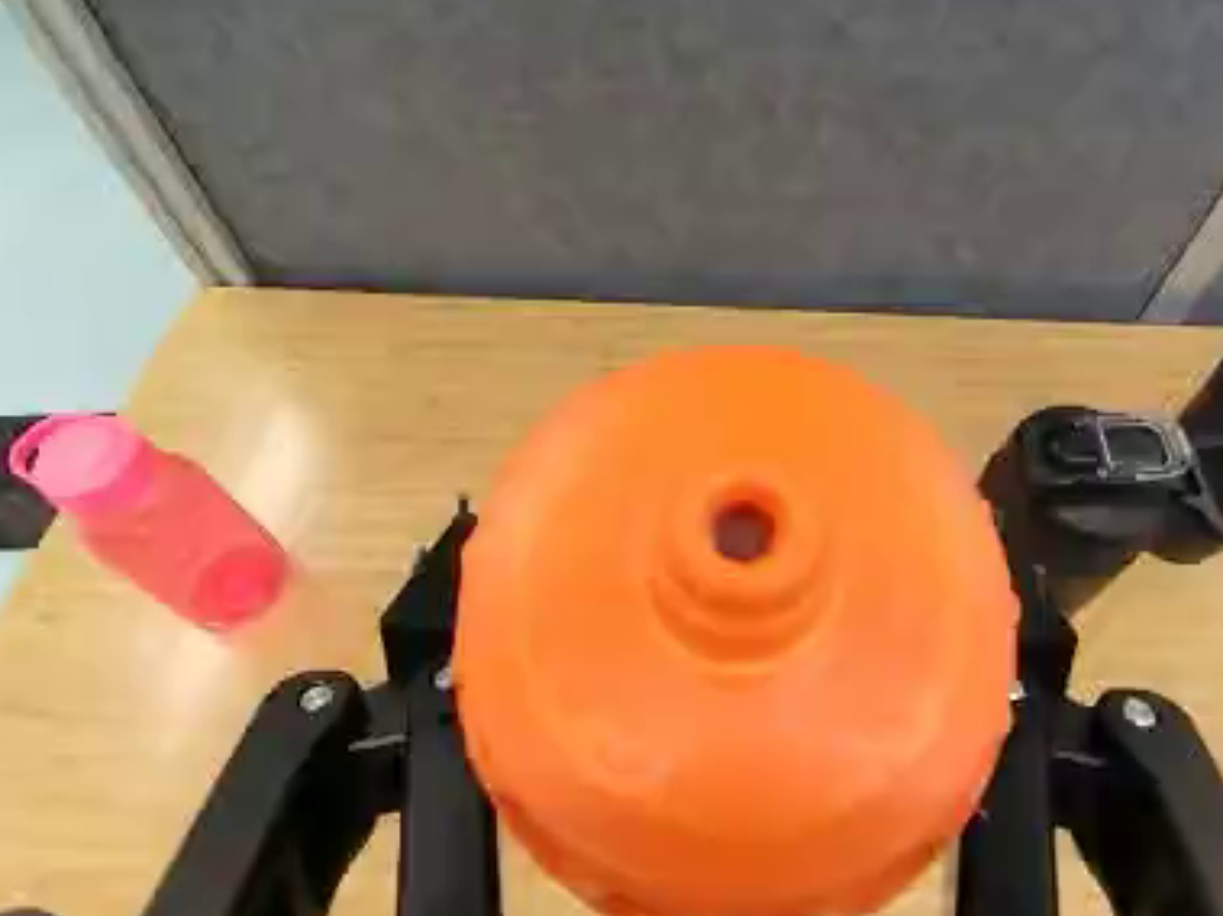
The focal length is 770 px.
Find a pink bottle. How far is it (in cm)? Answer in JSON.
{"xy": [140, 504], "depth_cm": 40.4}
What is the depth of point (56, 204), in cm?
180.3
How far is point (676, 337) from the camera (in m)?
0.676
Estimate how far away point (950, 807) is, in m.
0.081
